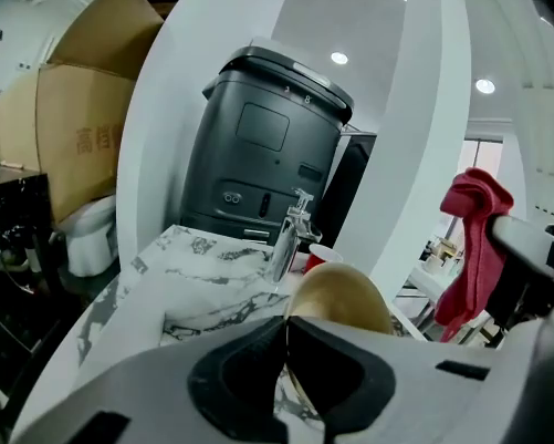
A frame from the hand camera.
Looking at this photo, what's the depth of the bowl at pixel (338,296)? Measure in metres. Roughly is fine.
The camera is 0.15 metres from the bowl at pixel (338,296).
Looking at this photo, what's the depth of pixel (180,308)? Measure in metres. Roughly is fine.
The camera is 0.26 metres from pixel (180,308).
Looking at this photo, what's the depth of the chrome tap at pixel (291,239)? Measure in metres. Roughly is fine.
The camera is 0.29 metres from the chrome tap at pixel (291,239).
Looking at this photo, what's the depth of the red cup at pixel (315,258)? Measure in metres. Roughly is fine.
The camera is 0.31 metres from the red cup at pixel (315,258).
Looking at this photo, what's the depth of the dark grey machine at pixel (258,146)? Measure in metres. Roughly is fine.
The camera is 0.52 metres from the dark grey machine at pixel (258,146).
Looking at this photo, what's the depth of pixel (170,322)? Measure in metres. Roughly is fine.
The camera is 0.26 metres from pixel (170,322).
